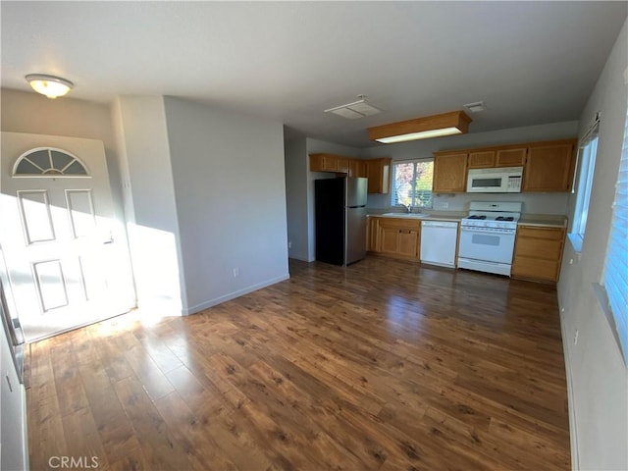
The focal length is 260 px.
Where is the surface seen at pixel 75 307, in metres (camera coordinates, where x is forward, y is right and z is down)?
(2.77, -2.58, 0.78)

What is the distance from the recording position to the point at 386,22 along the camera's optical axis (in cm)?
150

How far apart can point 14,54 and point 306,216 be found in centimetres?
395

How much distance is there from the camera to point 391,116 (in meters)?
3.40

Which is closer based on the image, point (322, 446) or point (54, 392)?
point (322, 446)

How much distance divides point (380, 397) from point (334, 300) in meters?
1.62

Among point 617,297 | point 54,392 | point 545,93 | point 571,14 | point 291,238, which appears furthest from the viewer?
point 291,238

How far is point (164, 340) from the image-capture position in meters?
2.54

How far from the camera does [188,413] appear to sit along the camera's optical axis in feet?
5.63

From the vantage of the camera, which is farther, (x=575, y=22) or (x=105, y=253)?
(x=105, y=253)

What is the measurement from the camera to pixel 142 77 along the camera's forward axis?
2195 mm

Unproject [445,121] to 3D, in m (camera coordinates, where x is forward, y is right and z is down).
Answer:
(3.29, 1.69, -1.46)

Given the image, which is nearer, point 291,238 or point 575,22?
point 575,22

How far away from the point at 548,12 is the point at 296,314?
122 inches

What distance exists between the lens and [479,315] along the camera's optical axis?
2951mm

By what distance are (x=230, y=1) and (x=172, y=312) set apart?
3.03 meters

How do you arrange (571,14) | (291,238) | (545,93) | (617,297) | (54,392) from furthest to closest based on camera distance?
(291,238)
(545,93)
(54,392)
(571,14)
(617,297)

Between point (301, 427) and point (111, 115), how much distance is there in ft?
12.0

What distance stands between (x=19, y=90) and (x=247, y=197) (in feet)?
7.66

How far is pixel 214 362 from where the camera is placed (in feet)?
7.27

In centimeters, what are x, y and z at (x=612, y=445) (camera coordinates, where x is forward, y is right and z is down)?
(91, 106, 75)

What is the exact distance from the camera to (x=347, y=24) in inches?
59.5

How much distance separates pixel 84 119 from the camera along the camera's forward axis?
280 centimetres
